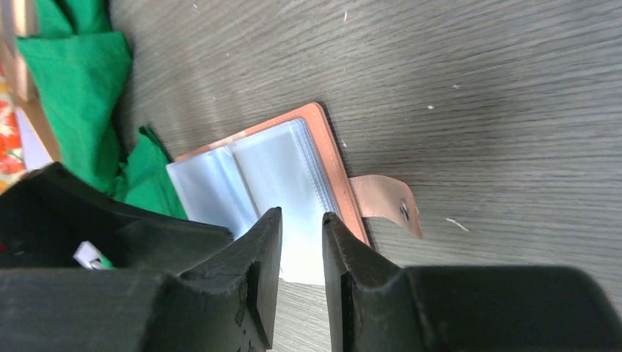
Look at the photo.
> Guess how far the spot at pixel (403, 108) is from the lens. Use mm.
130 mm.
> What's the depth to the spot at pixel (78, 152) in mm?
285 mm.
> I want to know how far the spot at pixel (595, 204) is from the camera. Use mm.
101 mm.
> Which of the spot at pixel (578, 182) and the spot at pixel (361, 213) is at the front, depth-wise?
The spot at pixel (578, 182).
> delta depth the spot at pixel (276, 89) vs the spot at pixel (502, 57) in mm?
66 mm.
> What distance separates the spot at pixel (595, 204) from the spot at pixel (78, 152) in mm?
355 mm.
